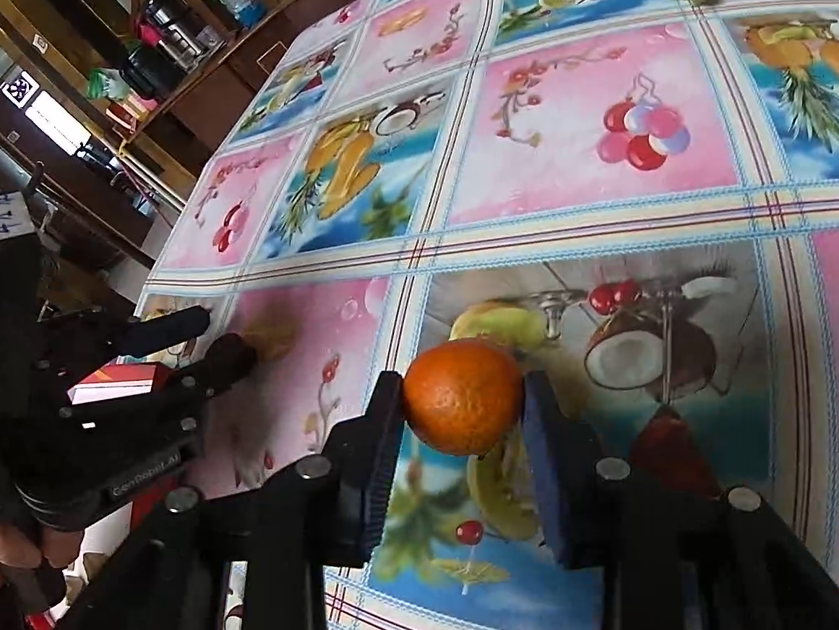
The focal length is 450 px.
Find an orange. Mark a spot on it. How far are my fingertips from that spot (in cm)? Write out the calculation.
Where the fingertips would meet: pixel (463, 396), depth: about 12.9 cm
Orange: pixel (462, 389), depth: about 10.7 cm
Forward = object depth - fingertip depth = 10.7 - 12.9 = -2.2 cm
Right of the fingertips: about 0.0 cm
Down from the fingertips: about -0.8 cm
Distance = sqrt(forward^2 + right^2 + down^2) = sqrt((-2.2)^2 + 0.0^2 + (-0.8)^2) = 2.3 cm
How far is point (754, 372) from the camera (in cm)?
10.7
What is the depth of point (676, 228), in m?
0.142
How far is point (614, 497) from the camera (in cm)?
7.0
